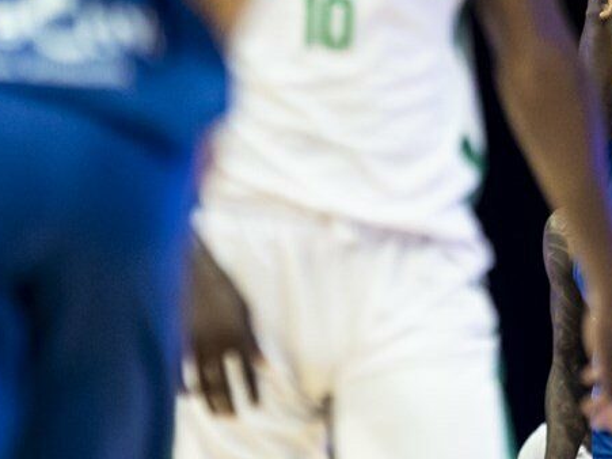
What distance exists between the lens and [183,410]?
22.1 feet

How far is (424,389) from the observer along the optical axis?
621 centimetres

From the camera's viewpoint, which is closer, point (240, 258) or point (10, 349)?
point (10, 349)

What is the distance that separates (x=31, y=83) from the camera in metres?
3.52

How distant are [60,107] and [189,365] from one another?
9.92 ft

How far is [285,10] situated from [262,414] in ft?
1.97

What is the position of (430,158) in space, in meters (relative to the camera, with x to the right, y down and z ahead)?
(0.18, -0.10, 6.47)

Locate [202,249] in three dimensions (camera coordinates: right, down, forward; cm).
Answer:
(-15, 3, 635)

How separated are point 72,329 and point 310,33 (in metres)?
2.96

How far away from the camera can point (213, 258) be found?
639 centimetres

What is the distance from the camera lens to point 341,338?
20.9ft

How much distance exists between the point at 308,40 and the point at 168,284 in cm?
284

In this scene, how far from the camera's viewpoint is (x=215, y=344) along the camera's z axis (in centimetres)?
622

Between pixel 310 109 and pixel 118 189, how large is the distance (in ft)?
9.59

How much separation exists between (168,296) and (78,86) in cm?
24

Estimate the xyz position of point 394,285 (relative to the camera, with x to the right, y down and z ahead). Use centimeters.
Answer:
(13, 8, 634)

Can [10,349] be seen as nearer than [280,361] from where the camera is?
Yes

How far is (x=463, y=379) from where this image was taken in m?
6.27

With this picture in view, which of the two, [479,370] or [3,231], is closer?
[3,231]

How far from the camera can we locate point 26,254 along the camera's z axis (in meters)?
3.48

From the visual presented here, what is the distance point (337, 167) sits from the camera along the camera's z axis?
6433 mm
